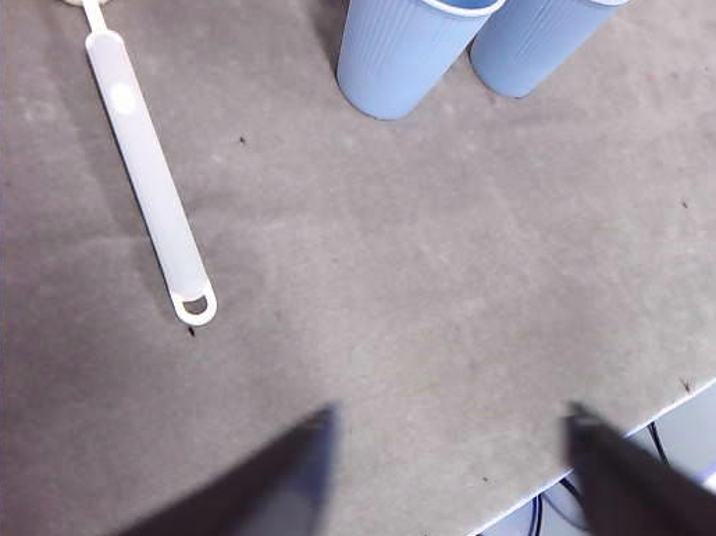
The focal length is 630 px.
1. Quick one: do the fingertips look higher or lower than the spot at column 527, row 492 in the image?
higher
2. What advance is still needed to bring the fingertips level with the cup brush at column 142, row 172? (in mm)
205mm
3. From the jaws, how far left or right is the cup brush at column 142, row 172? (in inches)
left by 6.1in
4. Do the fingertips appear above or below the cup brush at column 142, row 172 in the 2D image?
below
